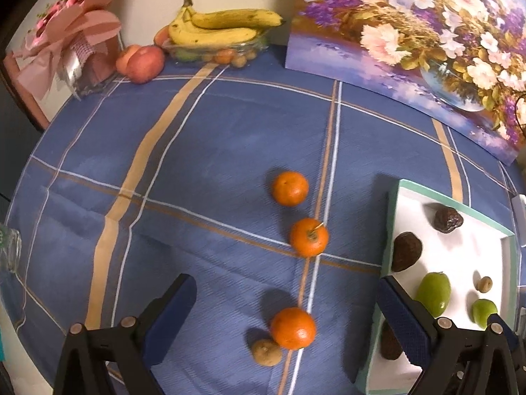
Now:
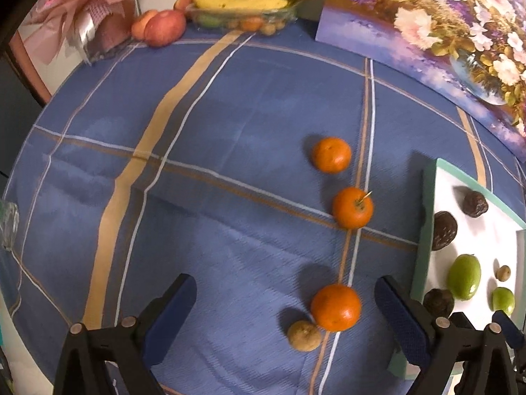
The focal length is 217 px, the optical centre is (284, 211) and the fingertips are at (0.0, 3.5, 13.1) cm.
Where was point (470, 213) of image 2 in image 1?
[441, 229]
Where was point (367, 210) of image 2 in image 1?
[320, 239]
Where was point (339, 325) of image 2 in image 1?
[293, 344]
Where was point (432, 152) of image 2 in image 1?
[399, 171]
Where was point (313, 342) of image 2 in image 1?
[272, 358]
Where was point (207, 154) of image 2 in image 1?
[180, 193]
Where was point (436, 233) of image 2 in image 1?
[396, 256]
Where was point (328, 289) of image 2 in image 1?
[283, 313]
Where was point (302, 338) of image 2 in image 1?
[262, 354]
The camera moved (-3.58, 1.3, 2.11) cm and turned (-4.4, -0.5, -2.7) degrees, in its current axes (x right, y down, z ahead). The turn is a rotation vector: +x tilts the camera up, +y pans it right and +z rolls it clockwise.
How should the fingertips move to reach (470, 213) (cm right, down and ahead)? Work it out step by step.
Same point in image 1: (441, 229)
Lens distortion: too large to triangulate
Depth by eye ≈ 19.9 cm
Right of the camera ≈ 23.6 cm
Down from the camera ≈ 0.2 cm
From the fingertips = (right, down, depth) − fingertips = (23.6, 0.2, 19.9) − (0.0, 3.5, 13.1) = (23.6, -3.3, 6.8) cm
Between the fingers? no
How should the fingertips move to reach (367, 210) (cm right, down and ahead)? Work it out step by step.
Same point in image 1: (320, 239)
Lens distortion: too large to triangulate
Depth by eye ≈ 17.0 cm
Right of the camera ≈ 6.9 cm
Down from the camera ≈ -0.1 cm
From the fingertips = (right, down, depth) − fingertips = (6.9, -0.1, 17.0) − (0.0, 3.5, 13.1) = (6.9, -3.6, 3.9) cm
Between the fingers? no
